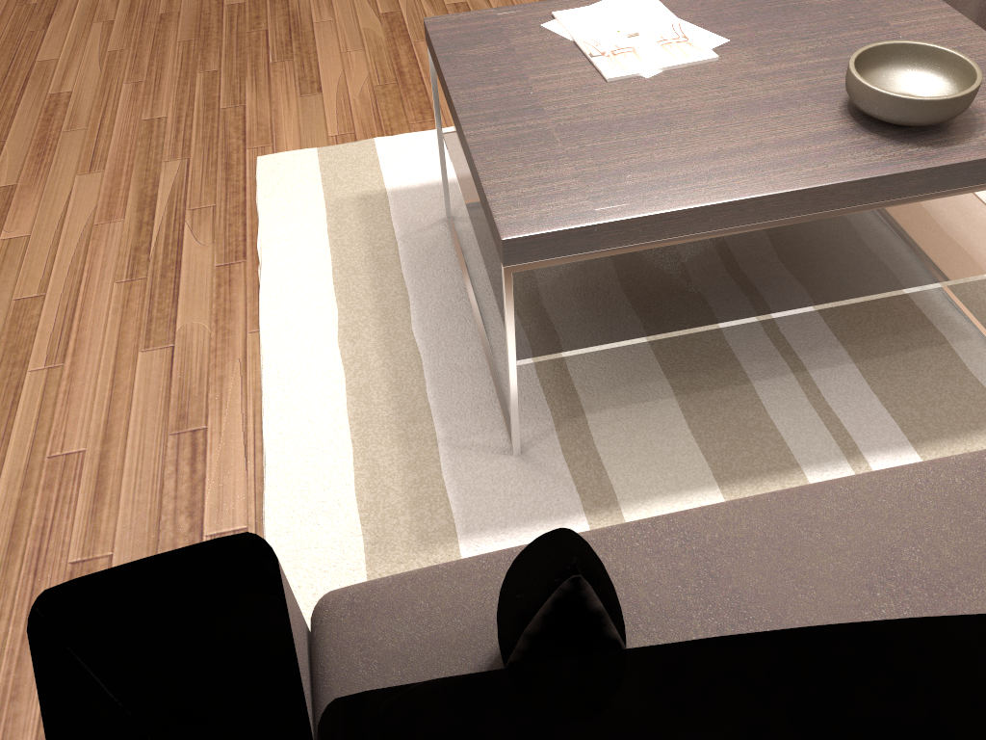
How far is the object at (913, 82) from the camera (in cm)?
153.0
